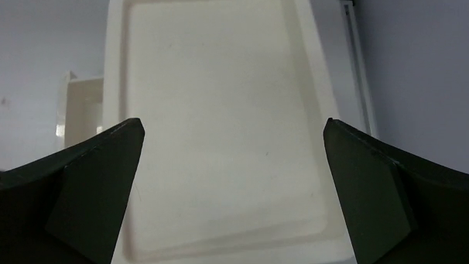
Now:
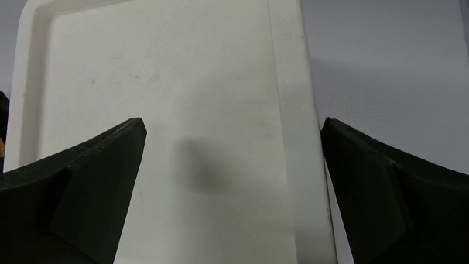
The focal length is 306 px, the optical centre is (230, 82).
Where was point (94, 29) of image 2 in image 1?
[166, 15]
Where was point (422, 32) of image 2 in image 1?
[328, 60]
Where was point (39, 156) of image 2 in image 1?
[126, 90]
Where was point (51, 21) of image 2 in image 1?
[132, 6]
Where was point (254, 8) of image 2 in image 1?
[271, 14]
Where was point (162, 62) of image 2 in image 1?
[218, 37]
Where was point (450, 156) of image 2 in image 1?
hidden
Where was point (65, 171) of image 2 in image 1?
on the gripper
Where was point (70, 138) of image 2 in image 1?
[152, 80]
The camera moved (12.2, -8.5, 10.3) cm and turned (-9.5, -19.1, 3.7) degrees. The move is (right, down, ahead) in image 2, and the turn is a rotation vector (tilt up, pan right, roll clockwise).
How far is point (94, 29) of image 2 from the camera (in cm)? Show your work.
Match in image 1: (166, 15)
Lens distortion: small
Corrected for the turn = (166, 15) rotated by (9.5, 19.1, -3.7) degrees = (263, -38)
Parallax in x = 263 - 94 = 169 px
Pixels from centre = 263 - 230 = 33 px
Depth = (focal length * move right - pixels from centre * move ahead) / parallax = (306 * 12.2 - 33 * 10.3) / 169 = (3733.2 - 339.9) / 169 = 3393.3 / 169 = 20.1 cm
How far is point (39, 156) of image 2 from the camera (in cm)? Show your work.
Match in image 1: (126, 90)
Lens distortion: small
Corrected for the turn = (126, 90) rotated by (9.5, 19.1, -3.7) degrees = (231, 43)
Parallax in x = 231 - 39 = 192 px
Pixels from centre = 231 - 230 = 1 px
Depth = (focal length * move right - pixels from centre * move ahead) / parallax = (306 * 12.2 - 1 * 10.3) / 192 = (3733.2 - 10.3) / 192 = 3722.9 / 192 = 19.4 cm
